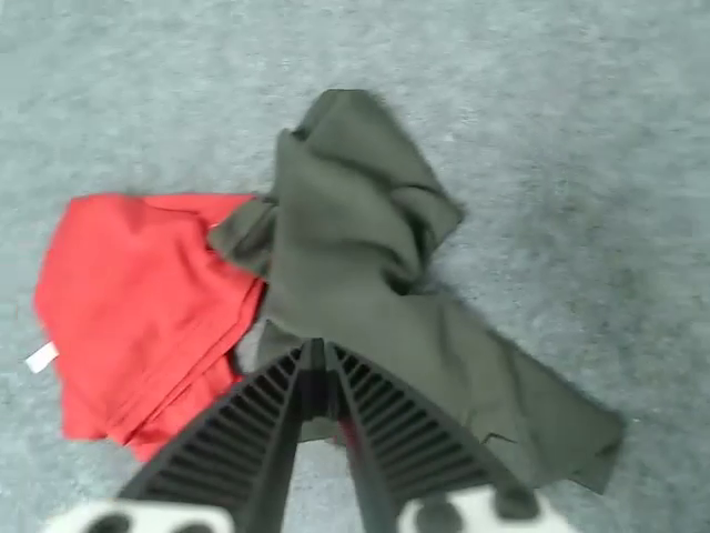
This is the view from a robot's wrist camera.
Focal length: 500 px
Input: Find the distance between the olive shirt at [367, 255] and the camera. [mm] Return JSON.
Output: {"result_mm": 279}
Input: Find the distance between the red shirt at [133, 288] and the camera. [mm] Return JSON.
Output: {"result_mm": 330}
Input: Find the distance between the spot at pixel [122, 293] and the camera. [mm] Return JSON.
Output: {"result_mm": 330}
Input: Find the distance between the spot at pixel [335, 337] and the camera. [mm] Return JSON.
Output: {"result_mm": 261}
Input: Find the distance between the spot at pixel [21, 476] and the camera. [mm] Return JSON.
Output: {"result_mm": 354}
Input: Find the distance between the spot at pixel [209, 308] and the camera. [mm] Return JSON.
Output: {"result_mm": 326}
